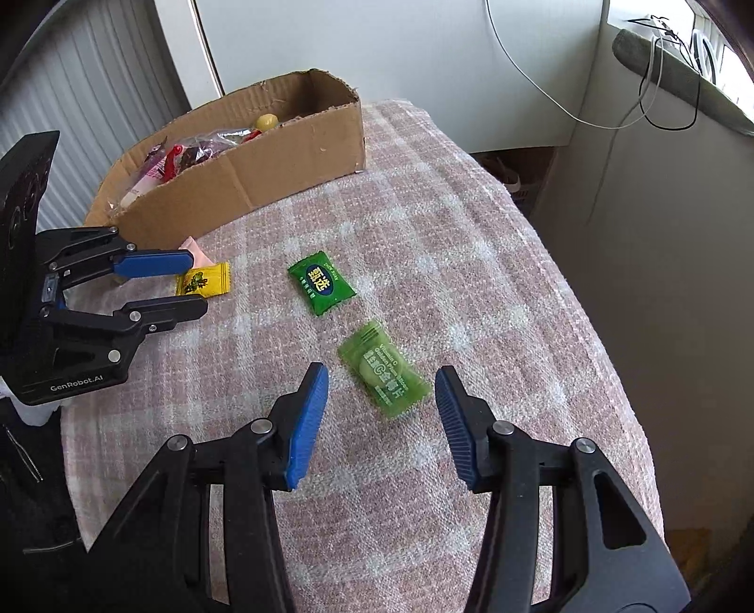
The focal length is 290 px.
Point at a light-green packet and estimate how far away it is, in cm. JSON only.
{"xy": [391, 382], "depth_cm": 13.3}
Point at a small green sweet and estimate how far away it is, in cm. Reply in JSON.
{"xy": [325, 288], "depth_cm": 16.1}
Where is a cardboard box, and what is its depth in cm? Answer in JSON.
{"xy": [318, 145], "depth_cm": 18.5}
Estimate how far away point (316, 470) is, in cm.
11.7
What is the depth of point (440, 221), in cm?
18.7
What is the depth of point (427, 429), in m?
0.124
